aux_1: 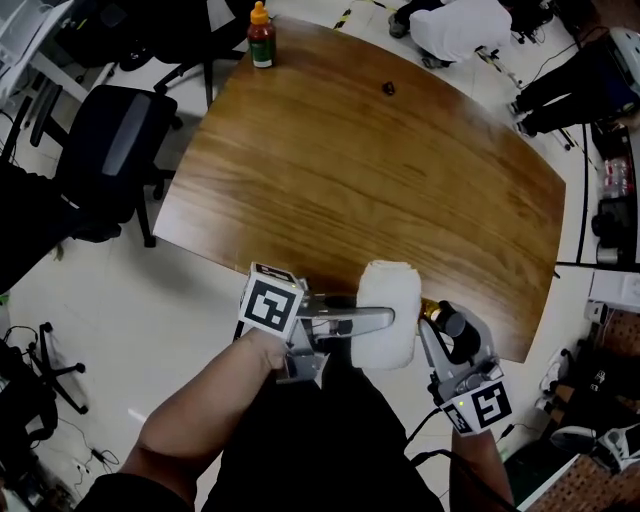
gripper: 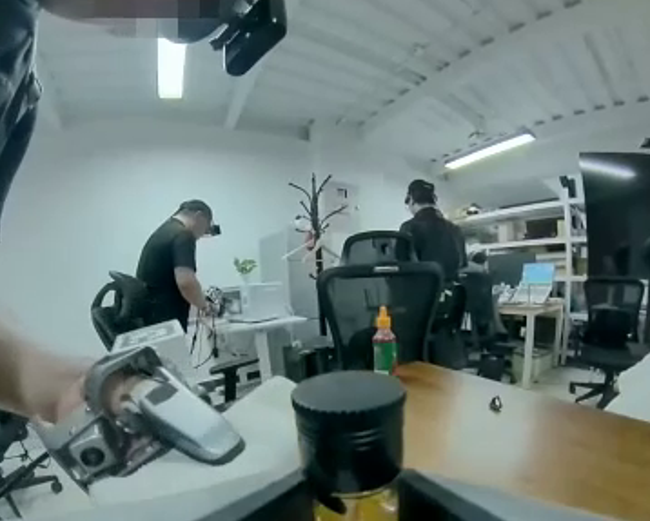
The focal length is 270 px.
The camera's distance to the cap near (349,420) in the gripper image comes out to 0.2 feet.
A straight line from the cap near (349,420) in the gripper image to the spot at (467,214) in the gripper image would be 13.8 feet long.
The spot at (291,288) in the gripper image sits 7.6 feet from the camera.
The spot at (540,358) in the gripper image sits 6.9 feet from the camera.
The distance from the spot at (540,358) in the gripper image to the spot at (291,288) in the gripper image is 8.3 feet.
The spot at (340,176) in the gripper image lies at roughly 11.0 feet from the camera.
